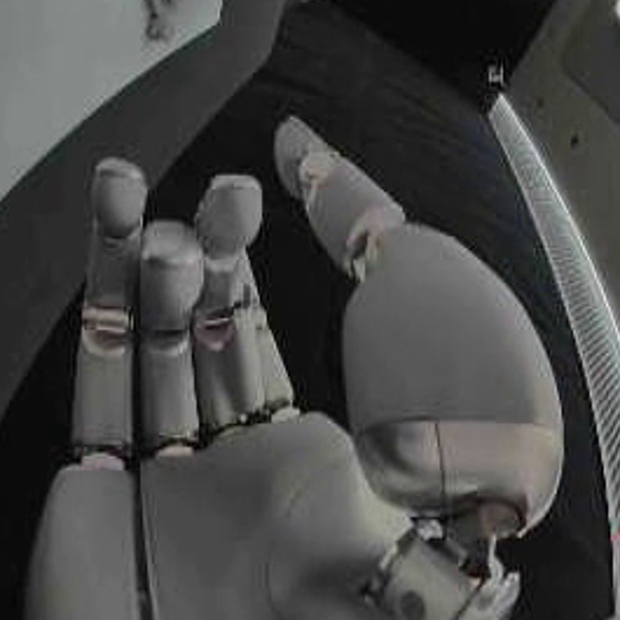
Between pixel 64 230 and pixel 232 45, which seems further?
pixel 232 45

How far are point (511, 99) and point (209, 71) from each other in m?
3.06

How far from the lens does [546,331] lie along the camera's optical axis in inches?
48.71

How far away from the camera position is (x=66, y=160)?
0.20 m

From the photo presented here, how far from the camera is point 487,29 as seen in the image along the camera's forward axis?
202.8 cm

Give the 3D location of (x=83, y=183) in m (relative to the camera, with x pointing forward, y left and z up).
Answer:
(0.241, 0.216, 0.087)

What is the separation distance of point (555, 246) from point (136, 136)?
2146mm

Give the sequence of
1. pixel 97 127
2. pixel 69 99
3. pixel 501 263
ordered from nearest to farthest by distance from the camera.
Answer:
pixel 69 99 → pixel 97 127 → pixel 501 263

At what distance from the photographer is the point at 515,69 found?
2.26 metres

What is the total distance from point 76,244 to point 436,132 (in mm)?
2092

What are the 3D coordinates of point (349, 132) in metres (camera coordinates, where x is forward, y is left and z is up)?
(1.404, -0.197, 0.681)

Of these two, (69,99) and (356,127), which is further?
(356,127)

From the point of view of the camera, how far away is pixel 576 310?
1340 millimetres

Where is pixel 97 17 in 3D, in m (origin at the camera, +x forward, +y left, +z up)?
(0.151, 0.155, 0.160)

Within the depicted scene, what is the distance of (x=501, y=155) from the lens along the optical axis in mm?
2203

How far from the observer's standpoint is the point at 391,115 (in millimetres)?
1688

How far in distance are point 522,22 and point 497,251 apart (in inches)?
83.06

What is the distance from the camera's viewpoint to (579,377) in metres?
1.19

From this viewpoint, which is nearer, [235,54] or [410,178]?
[235,54]

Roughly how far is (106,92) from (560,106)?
8.813 ft

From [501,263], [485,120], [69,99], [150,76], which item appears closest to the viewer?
[69,99]

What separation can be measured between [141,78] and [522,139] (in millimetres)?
2827

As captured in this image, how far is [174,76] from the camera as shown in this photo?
32.0 centimetres
